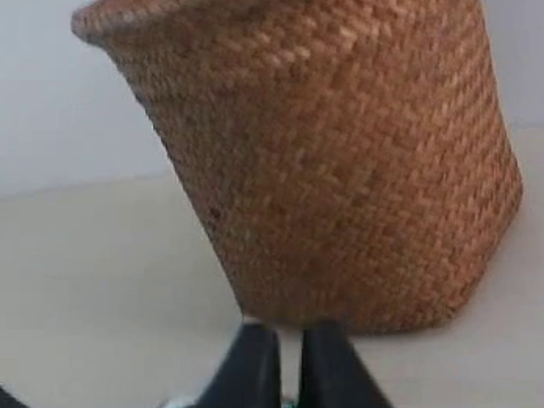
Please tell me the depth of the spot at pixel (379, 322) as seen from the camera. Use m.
Around 0.452 m.

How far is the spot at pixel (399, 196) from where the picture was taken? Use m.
Around 0.411 m.

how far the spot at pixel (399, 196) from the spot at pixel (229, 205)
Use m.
Around 0.102 m.

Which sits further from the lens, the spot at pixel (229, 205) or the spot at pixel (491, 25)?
The spot at pixel (491, 25).

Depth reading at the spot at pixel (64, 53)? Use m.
Around 0.855 m.

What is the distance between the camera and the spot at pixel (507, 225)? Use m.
Around 0.487 m.

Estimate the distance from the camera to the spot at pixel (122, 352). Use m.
Around 0.572 m.

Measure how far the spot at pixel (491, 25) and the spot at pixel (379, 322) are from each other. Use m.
Around 0.275 m.

